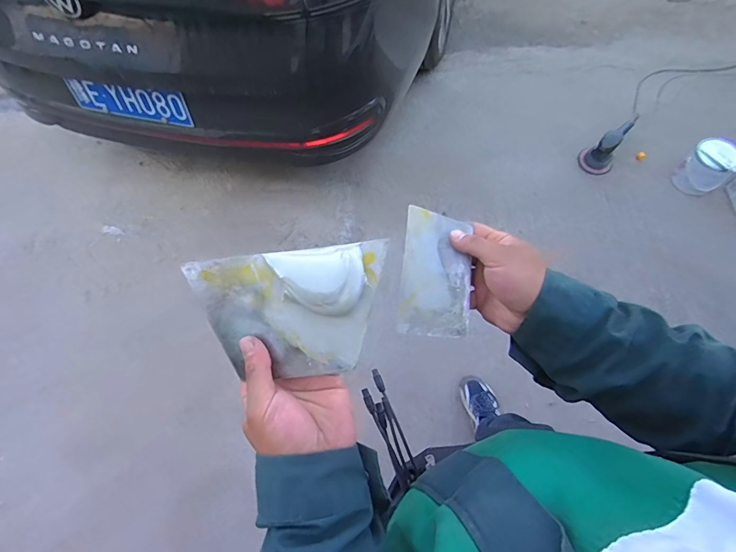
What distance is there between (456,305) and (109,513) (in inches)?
58.34

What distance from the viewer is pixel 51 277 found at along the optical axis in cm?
173.2

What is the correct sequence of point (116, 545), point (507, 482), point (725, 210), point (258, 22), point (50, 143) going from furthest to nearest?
point (50, 143), point (725, 210), point (116, 545), point (258, 22), point (507, 482)

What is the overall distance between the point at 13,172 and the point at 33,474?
4.775 ft

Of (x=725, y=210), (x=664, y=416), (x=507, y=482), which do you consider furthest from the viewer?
(x=725, y=210)

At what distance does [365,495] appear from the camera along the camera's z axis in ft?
1.103

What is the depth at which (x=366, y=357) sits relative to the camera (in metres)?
1.493

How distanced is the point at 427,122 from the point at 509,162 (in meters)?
0.410

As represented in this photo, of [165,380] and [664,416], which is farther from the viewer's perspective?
[165,380]

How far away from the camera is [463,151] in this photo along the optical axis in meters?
1.778

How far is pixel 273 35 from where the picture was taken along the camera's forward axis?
3.748ft

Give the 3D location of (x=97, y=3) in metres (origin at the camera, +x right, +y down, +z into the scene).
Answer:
(-0.721, -0.724, 1.106)

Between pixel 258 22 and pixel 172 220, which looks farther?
pixel 172 220

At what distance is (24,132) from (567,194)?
259.9cm

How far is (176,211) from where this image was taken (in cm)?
185.6

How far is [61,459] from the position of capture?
1362 millimetres

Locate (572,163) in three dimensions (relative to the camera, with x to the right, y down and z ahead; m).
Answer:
(0.845, -0.463, 1.715)

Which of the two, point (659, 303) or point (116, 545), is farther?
point (659, 303)

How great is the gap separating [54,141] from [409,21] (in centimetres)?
179.6

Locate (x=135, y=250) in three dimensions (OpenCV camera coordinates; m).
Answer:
(-0.987, -0.109, 1.765)

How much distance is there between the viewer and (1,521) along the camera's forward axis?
4.419 ft

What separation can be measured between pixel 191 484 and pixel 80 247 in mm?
1137

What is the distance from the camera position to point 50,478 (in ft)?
4.443
